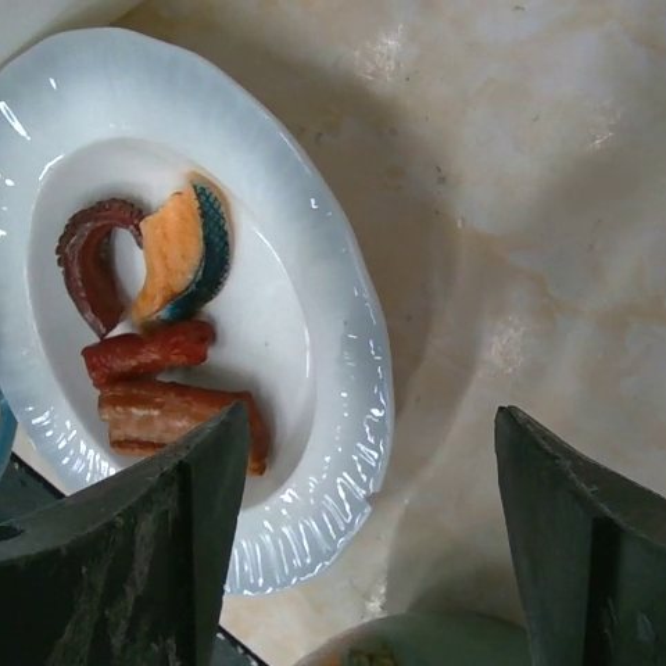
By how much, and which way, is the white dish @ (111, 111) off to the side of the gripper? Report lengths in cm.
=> Left 8.5 cm.
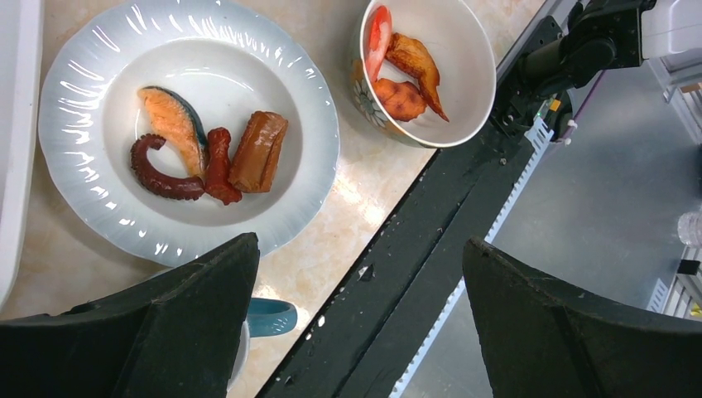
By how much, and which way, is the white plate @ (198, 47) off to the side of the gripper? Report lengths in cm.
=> Left 12.6 cm.
